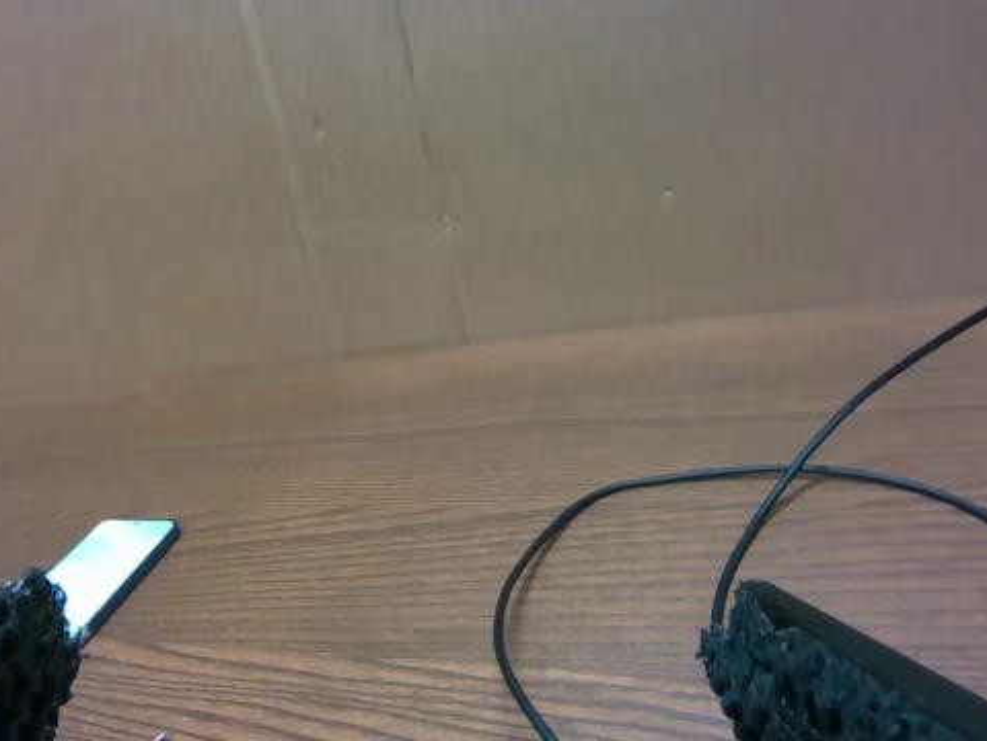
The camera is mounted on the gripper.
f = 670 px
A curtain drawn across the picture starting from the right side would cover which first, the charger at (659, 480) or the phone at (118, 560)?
the charger
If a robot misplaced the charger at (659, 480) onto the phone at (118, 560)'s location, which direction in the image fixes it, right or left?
right
